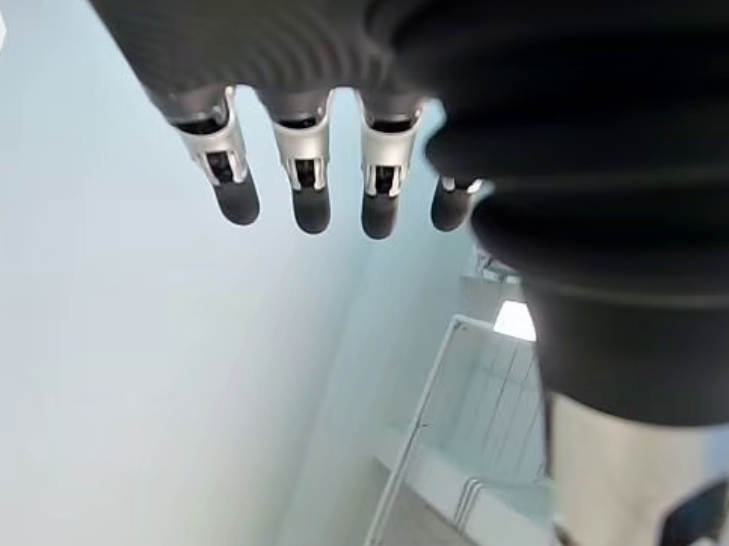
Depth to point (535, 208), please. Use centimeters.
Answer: About 6.4 cm
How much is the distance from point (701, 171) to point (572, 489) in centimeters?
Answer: About 5.4 cm
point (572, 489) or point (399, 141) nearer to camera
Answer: Point (572, 489)
